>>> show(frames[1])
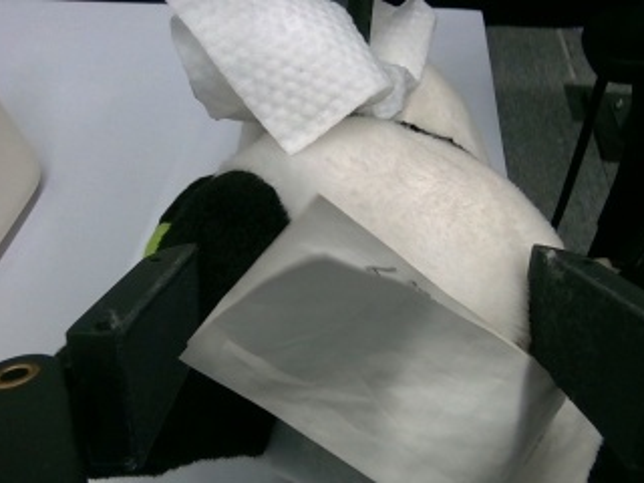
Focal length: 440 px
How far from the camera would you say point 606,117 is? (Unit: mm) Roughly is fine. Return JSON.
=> {"value_mm": 1277}
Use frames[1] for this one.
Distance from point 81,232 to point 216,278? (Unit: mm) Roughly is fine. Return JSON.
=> {"value_mm": 227}
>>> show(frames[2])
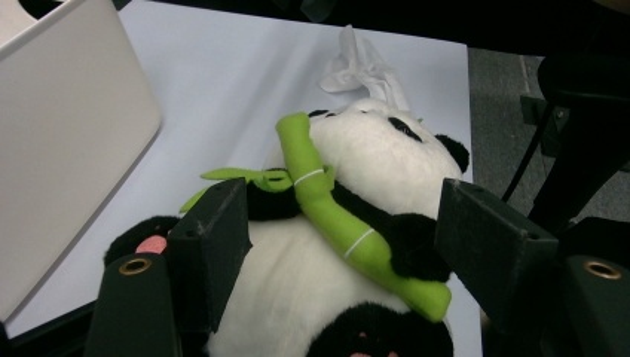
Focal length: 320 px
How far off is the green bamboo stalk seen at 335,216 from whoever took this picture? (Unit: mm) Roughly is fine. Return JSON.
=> {"value_mm": 150}
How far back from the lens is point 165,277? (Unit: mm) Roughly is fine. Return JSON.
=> {"value_mm": 63}
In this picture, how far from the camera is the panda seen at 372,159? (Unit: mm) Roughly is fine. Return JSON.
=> {"value_mm": 176}
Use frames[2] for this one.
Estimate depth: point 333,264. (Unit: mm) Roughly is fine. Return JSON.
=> {"value_mm": 146}
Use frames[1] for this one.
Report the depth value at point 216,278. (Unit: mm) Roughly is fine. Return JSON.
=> {"value_mm": 100}
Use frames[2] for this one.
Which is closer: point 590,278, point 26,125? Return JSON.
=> {"value": "point 590,278"}
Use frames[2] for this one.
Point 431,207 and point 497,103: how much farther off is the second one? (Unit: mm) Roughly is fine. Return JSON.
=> {"value_mm": 1177}
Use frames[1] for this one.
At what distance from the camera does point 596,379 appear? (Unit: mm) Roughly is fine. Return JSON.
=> {"value_mm": 75}
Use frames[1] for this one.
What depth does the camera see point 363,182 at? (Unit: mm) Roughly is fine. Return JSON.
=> {"value_mm": 118}
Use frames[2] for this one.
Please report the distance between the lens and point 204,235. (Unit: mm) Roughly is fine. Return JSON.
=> {"value_mm": 71}
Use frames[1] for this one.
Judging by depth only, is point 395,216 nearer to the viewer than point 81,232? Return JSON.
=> {"value": true}
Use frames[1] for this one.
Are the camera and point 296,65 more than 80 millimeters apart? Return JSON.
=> {"value": true}
